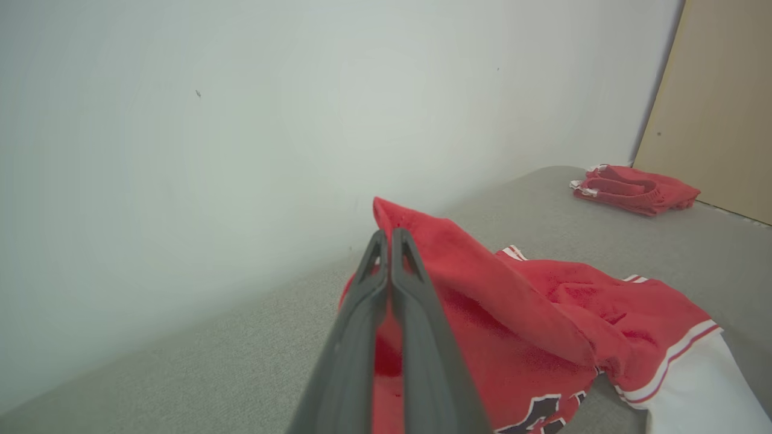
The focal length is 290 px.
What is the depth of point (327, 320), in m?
0.34
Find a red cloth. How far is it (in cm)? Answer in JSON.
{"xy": [647, 193], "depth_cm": 44.0}
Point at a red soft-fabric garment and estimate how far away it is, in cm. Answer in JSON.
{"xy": [556, 323], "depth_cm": 16.9}
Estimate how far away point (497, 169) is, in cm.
77.2
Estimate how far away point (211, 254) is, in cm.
47.7
